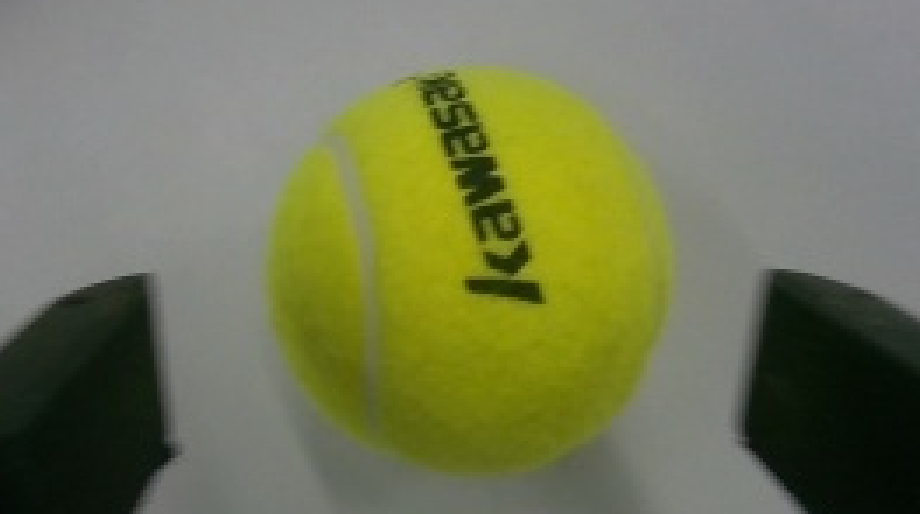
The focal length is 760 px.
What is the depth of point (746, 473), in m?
0.154
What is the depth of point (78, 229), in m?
0.175
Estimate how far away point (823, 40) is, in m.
0.172
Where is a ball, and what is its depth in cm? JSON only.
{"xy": [470, 263], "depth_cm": 10.2}
